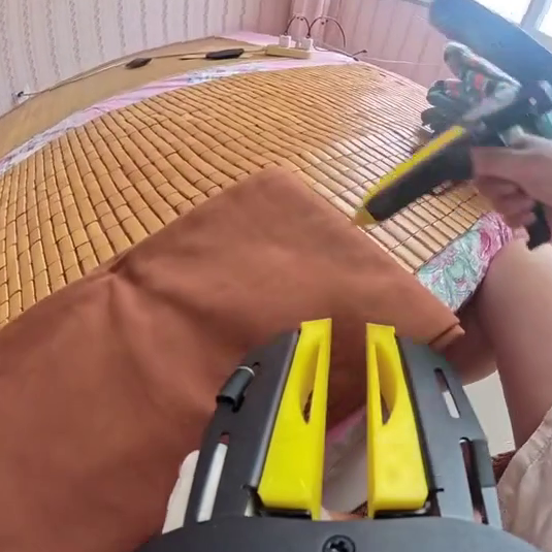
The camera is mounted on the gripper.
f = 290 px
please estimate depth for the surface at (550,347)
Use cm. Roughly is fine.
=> About 19 cm
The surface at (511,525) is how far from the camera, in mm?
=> About 117 mm
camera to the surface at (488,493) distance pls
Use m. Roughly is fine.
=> About 0.04 m
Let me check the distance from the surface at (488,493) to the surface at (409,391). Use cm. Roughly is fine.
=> About 4 cm
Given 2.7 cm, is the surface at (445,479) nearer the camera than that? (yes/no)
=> No
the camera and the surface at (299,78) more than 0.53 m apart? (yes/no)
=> Yes
